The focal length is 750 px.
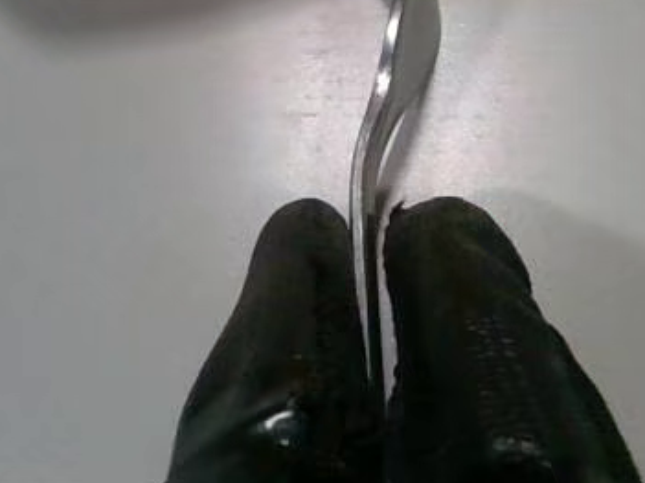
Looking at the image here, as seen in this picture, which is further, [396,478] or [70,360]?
[70,360]

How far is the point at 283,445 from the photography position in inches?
2.50

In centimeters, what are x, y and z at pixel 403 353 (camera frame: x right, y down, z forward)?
(0.8, 1.1, 7.6)

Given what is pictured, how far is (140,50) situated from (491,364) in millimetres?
85

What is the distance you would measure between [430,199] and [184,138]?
0.138 feet

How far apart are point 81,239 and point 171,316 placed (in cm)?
2.0

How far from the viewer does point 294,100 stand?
4.58 inches

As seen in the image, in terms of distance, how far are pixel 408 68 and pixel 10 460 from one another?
8.2 centimetres

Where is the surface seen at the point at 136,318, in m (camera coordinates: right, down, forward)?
(-0.027, 0.011, 0.112)

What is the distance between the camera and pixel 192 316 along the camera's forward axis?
111 mm

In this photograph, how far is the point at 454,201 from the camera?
9.9 centimetres

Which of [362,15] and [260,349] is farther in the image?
[362,15]

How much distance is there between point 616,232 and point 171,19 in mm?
79

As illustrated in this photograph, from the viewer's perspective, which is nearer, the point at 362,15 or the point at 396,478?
the point at 396,478

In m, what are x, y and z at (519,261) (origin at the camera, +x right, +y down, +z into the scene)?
(0.024, 0.002, 0.092)

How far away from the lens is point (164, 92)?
4.76 inches

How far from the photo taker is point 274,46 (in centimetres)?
11.9

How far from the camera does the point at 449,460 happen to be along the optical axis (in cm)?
6.4

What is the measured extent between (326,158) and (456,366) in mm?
52

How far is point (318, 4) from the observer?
0.119m

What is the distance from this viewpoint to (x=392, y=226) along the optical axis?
0.099m
